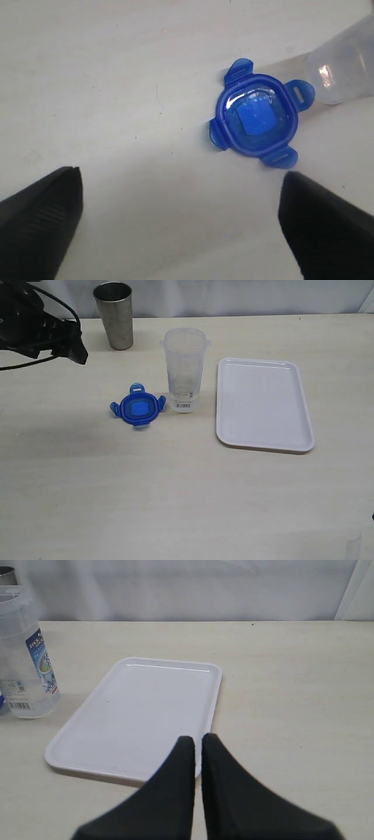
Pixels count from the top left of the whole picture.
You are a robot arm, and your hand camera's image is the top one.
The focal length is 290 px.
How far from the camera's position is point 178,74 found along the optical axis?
0.983ft

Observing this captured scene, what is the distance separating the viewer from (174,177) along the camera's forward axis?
28.8cm

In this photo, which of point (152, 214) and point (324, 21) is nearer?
point (152, 214)

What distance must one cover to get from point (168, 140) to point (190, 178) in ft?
0.15

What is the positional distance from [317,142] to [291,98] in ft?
0.19

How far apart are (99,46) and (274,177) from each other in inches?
8.85

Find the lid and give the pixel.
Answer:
(257, 119)

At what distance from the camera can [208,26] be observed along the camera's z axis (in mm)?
310

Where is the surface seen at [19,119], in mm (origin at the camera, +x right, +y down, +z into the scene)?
(-157, -7, 275)

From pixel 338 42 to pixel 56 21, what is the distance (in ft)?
0.88

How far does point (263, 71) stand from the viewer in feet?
1.02

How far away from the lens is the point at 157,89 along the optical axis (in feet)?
0.97

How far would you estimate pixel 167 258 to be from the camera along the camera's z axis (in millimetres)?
280

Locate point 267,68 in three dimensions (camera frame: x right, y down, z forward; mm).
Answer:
(88, -64, 313)

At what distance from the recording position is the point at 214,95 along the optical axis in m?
0.30

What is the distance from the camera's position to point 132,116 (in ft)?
0.95
